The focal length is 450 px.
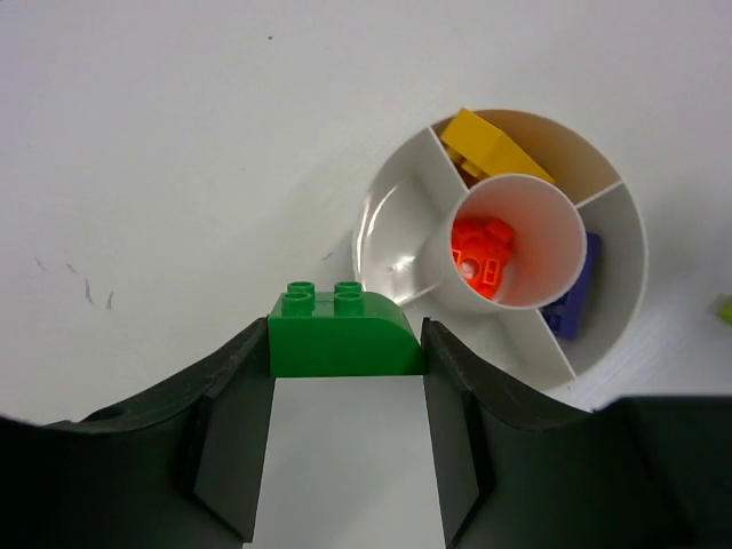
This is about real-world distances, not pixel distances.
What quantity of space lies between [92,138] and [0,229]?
91 millimetres

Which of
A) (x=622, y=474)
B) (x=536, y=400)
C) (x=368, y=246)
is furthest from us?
(x=368, y=246)

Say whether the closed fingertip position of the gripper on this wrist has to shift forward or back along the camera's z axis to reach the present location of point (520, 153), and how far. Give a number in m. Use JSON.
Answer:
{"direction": "forward", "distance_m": 0.071}

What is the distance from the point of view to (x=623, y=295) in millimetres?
231

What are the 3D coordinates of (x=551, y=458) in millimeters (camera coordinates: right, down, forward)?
(19, 20, 48)

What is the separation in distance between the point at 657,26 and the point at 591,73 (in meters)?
0.064

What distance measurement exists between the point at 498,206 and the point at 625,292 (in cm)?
7.9

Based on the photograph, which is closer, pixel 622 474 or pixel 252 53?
pixel 622 474

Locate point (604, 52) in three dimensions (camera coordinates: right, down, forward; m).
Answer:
(0.176, -0.168, 0.333)

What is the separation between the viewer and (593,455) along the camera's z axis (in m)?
0.043

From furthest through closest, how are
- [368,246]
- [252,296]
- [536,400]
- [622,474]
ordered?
[252,296], [368,246], [536,400], [622,474]

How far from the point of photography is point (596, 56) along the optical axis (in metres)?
0.333

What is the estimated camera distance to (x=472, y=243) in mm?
274

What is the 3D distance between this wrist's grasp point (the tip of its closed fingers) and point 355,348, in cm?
1.9

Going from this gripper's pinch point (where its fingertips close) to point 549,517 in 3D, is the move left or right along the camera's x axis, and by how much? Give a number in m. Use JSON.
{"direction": "right", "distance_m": 0.029}

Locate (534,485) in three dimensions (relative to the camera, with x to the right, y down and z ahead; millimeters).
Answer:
(20, 26, 54)

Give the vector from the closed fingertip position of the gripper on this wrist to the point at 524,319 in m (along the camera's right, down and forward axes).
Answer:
(0.089, 0.005, 0.090)

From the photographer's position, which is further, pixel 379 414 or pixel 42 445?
pixel 379 414

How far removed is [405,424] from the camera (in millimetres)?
305

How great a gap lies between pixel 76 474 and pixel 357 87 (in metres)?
0.324

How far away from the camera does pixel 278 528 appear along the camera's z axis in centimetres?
29.8

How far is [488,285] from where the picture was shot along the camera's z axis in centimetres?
27.8

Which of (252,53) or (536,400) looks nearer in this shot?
(536,400)

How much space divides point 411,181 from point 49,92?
27.7 cm

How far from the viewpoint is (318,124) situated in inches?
12.87

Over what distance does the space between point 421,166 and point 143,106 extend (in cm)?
21.4

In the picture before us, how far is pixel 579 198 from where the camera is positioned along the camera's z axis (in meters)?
0.251
